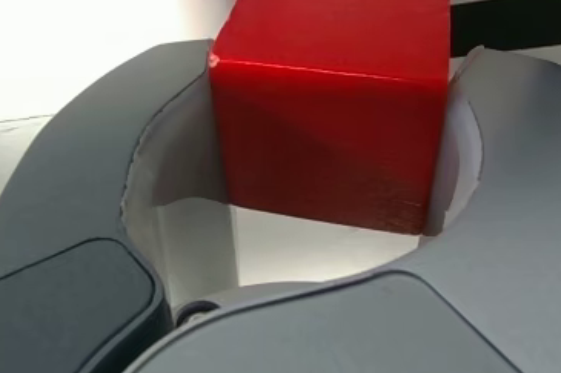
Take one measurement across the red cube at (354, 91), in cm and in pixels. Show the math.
Physical size ~ 3.9 cm
Edge pixels: (211, 76), (444, 102)
Size in the image = sqrt((444 - 211)**2 + (102 - 76)**2) = 234 px
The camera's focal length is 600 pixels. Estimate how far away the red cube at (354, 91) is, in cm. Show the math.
Distance from the camera = focal length * physical size / size in the image = 600 * 3.9 / 234 = 10.0 cm
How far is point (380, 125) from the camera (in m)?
0.101
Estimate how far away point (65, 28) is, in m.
0.182
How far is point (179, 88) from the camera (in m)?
0.101
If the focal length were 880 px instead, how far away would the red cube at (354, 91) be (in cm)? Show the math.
Distance from the camera = focal length * physical size / size in the image = 880 * 3.9 / 234 = 14.7 cm
